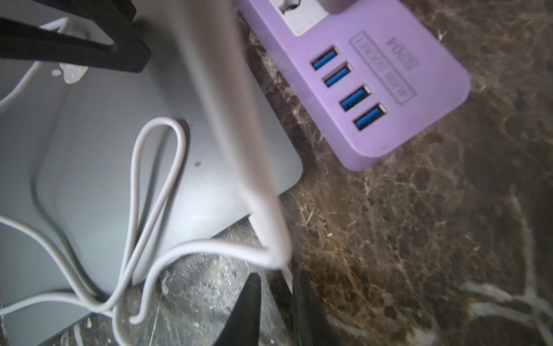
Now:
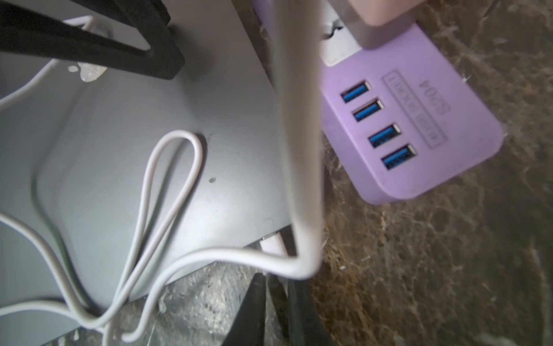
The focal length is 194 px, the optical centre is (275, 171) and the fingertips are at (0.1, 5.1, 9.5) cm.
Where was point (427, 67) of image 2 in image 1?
[393, 24]
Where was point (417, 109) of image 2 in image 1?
[385, 67]
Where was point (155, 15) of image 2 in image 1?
[114, 10]
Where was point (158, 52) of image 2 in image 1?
[122, 46]
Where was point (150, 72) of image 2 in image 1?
[118, 66]
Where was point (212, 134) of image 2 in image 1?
[193, 120]
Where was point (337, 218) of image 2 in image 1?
[322, 188]
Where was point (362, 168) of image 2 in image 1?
[336, 133]
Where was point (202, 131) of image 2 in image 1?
[184, 117]
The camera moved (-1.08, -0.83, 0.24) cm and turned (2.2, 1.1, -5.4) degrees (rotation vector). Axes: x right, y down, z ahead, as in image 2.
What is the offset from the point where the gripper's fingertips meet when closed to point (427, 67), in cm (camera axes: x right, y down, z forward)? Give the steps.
Same point in image 1: (393, 24)
Lens distortion: small
Without the rotation = (393, 24) rotated by (-2.2, -1.1, 5.4) degrees = (397, 48)
Parallax in x = 397 - 427 = -30 px
Pixels from centre = 397 - 275 = 122 px
Depth = (focal length × move right - pixels from centre × move ahead) / parallax = (194 × (-1.08) - 122 × 0.24) / (-30) = (-209.52 - 29.28) / (-30) = -238.8 / (-30) = 8.0 cm
Right of the camera ≈ 6.3 cm
Down from the camera ≈ -4.0 cm
From the fingertips = (right, down, depth) - fingertips = (6.3, -4.0, 8.0) - (0.1, 5.1, 9.5) = (6.2, -9.1, -1.5) cm
Between the fingers? no
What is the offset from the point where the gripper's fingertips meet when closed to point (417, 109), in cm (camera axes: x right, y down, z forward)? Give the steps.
Same point in image 1: (385, 67)
Lens distortion: small
Without the rotation = (385, 67) rotated by (-2.2, -1.1, 5.4) degrees = (387, 88)
Parallax in x = 387 - 417 = -30 px
Pixels from centre = 387 - 275 = 112 px
Depth = (focal length × move right - pixels from centre × move ahead) / parallax = (194 × (-1.08) - 112 × 0.24) / (-30) = (-209.52 - 26.88) / (-30) = -236.4 / (-30) = 7.9 cm
Right of the camera = (x - centre x) × depth / focal length = (417 - 275) × 7.9 / 194 = 5.8 cm
Down from the camera = (y - centre y) × depth / focal length = (109 - 171) × 7.9 / 194 = -2.5 cm
From the fingertips = (right, down, depth) - fingertips = (5.8, -2.5, 7.9) - (0.1, 5.1, 9.5) = (5.7, -7.6, -1.6) cm
Between the fingers? no
